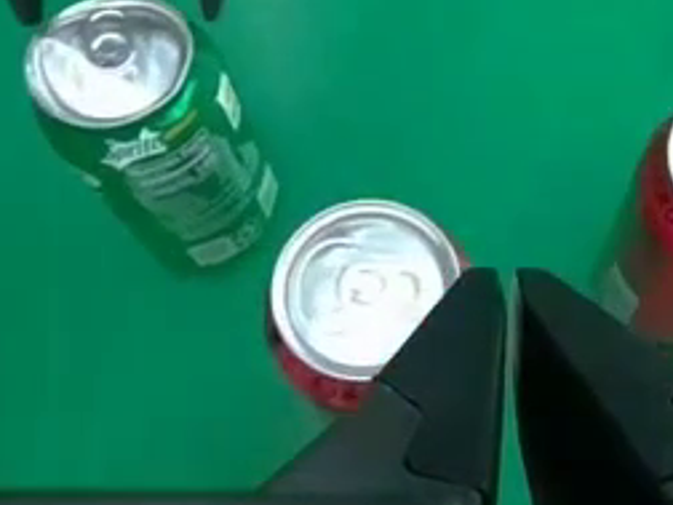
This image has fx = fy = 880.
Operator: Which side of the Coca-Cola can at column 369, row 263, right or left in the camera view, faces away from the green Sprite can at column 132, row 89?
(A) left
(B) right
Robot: B
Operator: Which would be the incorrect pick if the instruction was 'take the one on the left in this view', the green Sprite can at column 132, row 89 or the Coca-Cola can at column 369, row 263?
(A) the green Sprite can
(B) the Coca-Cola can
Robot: B
